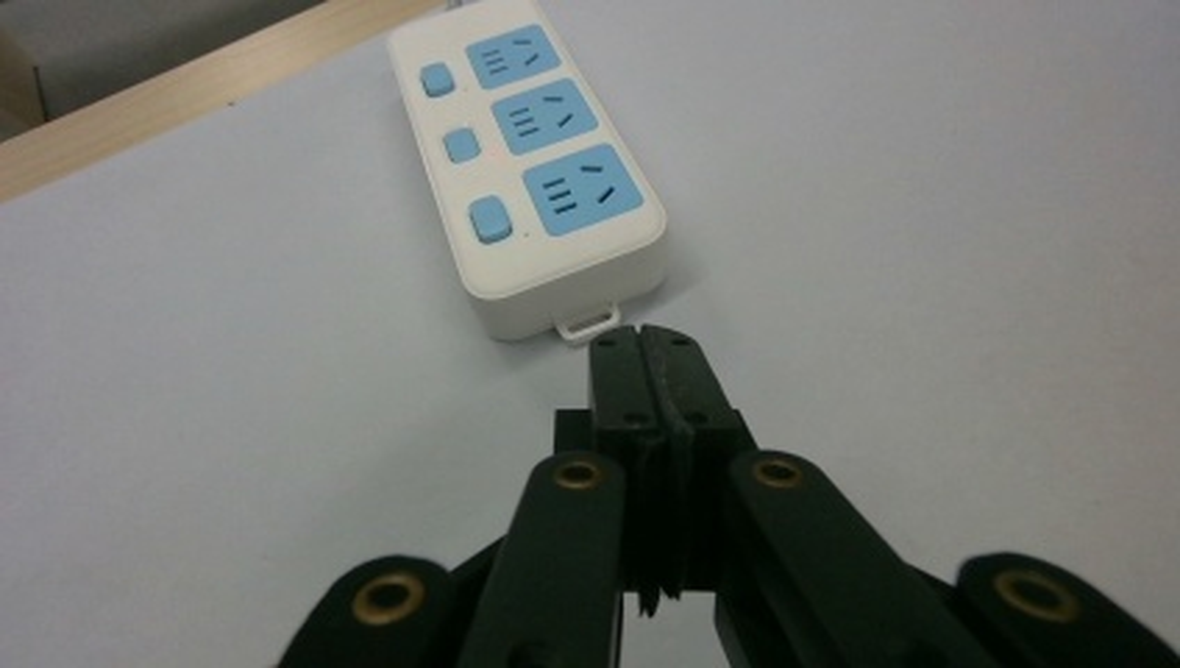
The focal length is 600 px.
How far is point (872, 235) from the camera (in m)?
0.223
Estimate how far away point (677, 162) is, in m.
0.252
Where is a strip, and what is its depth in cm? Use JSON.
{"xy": [532, 157], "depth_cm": 21.9}
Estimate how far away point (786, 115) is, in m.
0.261
